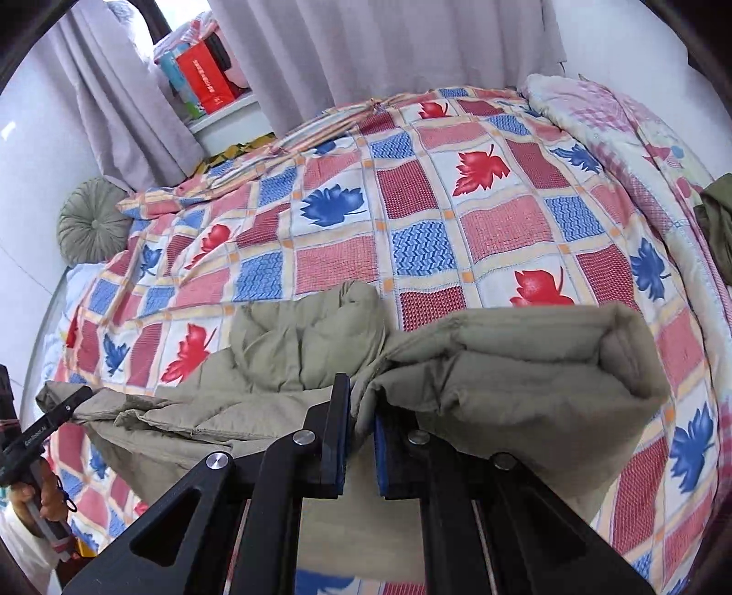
What distance separates the surface at (397, 105) from the camera?
63.6 cm
Tell me the distance from the camera to the surface at (159, 299).
53.7 cm
what depth is the surface at (184, 184) at
71.0 cm
whats closer to the camera the surface at (477, 480) or the surface at (403, 263)
The surface at (477, 480)
What distance is the surface at (543, 131) from the camera at?
49.5 cm
